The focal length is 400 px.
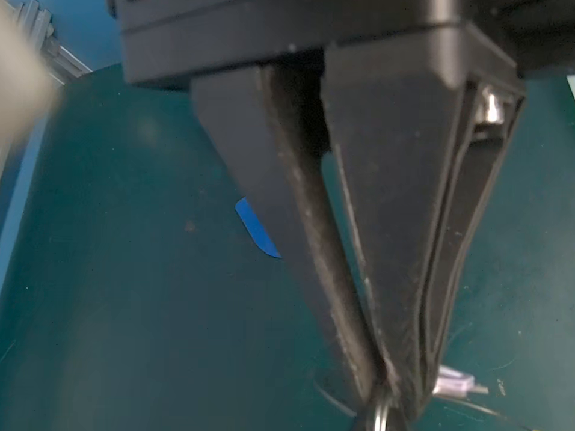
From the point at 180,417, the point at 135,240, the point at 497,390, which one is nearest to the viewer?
the point at 497,390

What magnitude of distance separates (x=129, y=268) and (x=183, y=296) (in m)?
0.088

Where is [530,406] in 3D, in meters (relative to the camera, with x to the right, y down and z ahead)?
(0.185, 0.137, 0.284)

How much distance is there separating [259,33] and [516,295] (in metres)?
0.323

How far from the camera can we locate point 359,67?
66 mm

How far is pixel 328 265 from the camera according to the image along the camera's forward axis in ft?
0.287

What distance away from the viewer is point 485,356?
31.0cm

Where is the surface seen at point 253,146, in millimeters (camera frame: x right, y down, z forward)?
(-6, -13, 85)

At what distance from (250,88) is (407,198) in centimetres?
3.6

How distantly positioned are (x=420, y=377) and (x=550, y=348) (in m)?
0.275

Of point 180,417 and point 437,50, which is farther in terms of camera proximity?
point 180,417

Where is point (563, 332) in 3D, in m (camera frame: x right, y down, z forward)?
(0.218, 0.088, 0.288)

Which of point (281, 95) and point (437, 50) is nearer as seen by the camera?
point (437, 50)

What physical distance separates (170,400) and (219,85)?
40.8 centimetres

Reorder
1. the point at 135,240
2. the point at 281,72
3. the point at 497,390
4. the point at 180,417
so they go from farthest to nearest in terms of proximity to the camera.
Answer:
the point at 135,240 > the point at 180,417 > the point at 497,390 > the point at 281,72

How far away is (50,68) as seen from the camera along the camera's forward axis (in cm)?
69.6

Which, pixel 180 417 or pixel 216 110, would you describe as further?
pixel 180 417

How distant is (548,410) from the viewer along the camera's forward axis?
0.910ft

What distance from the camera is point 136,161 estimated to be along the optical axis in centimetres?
58.0

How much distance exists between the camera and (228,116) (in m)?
0.086

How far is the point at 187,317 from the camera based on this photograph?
45.7 centimetres

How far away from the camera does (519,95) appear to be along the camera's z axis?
0.091 metres
